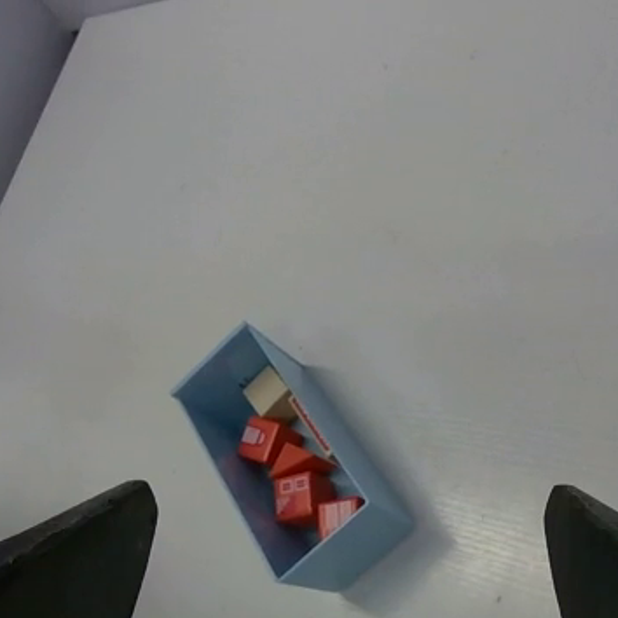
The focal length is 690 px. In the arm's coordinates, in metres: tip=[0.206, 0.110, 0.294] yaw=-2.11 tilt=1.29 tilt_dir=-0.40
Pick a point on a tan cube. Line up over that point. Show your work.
Tan cube: at (266, 393)
Spot straight below the gripper: (592, 616)
Gap right in the picture ~ -0.202 m
Gap up in the picture ~ 0.159 m
Picture right, in the arm's axes = (cos(yaw), sin(yaw)) = (cos(-2.11), sin(-2.11)) = (-0.513, -0.858)
Picture up, in the arm's axes = (-sin(yaw), cos(yaw)) = (0.858, -0.513)
Move = gap right * picture right + gap up * picture up = -0.202 * (-0.513, -0.858) + 0.159 * (0.858, -0.513) = (0.240, 0.092) m
New position = tip + move = (0.206, 0.110) + (0.240, 0.092) = (0.446, 0.202) m
Distance to move = sqrt(0.240**2 + 0.092**2) = 0.257 m
Lined up before the move (within 0.02 m)? 0.257 >= 0.02, so no
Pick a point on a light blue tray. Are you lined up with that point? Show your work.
Light blue tray: at (351, 547)
Spot straight below the gripper: (592, 616)
Gap right in the picture ~ -0.127 m
Gap up in the picture ~ 0.041 m
Picture right, in the arm's axes = (cos(yaw), sin(yaw)) = (cos(-2.11), sin(-2.11)) = (-0.513, -0.858)
Picture up, in the arm's axes = (-sin(yaw), cos(yaw)) = (0.858, -0.513)
Move = gap right * picture right + gap up * picture up = -0.127 * (-0.513, -0.858) + 0.041 * (0.858, -0.513) = (0.100, 0.088) m
New position = tip + move = (0.206, 0.110) + (0.100, 0.088) = (0.306, 0.198) m
Distance to move = sqrt(0.100**2 + 0.088**2) = 0.133 m
Lined up (within 0.02 m)? 0.133 >= 0.02, so no
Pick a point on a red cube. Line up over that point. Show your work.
Red cube: at (297, 493)
Spot straight below the gripper: (592, 616)
Gap right in the picture ~ -0.171 m
Gap up in the picture ~ 0.082 m
Picture right, in the arm's axes = (cos(yaw), sin(yaw)) = (cos(-2.11), sin(-2.11)) = (-0.513, -0.858)
Picture up, in the arm's axes = (-sin(yaw), cos(yaw)) = (0.858, -0.513)
Move = gap right * picture right + gap up * picture up = -0.171 * (-0.513, -0.858) + 0.082 * (0.858, -0.513) = (0.158, 0.105) m
New position = tip + move = (0.206, 0.110) + (0.158, 0.105) = (0.364, 0.215) m
Distance to move = sqrt(0.158**2 + 0.105**2) = 0.190 m
Lined up before the move (within 0.02 m)? 0.190 >= 0.02, so no
